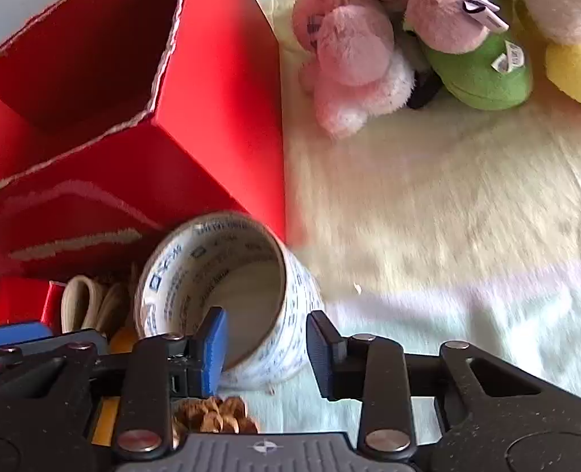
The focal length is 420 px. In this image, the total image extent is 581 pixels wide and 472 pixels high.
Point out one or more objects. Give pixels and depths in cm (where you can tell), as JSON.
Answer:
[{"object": "pine cone", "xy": [216, 415]}, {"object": "red box", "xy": [129, 163], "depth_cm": 15.0}]

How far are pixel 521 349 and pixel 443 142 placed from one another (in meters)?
0.115

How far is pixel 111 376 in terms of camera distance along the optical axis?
79 mm

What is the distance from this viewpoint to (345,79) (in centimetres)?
17.9

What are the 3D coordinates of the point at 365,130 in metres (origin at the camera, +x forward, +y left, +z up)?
(0.236, -0.044, 0.060)

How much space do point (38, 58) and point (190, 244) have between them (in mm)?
230

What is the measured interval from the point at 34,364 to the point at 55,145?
1.135 feet

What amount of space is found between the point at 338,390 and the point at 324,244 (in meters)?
0.128

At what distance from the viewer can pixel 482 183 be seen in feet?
0.646

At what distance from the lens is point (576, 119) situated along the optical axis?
7.35 inches

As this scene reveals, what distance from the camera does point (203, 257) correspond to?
0.199 m

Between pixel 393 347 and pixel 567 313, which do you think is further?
pixel 567 313

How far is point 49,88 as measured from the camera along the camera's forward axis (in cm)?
30.3

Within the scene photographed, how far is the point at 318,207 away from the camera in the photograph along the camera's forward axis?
228 millimetres

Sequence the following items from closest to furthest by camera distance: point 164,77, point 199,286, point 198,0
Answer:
point 164,77 → point 198,0 → point 199,286

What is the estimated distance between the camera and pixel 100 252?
8.63 inches

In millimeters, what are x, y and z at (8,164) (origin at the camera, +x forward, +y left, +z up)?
(314, 252, 62)

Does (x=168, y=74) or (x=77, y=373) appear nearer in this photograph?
(x=77, y=373)
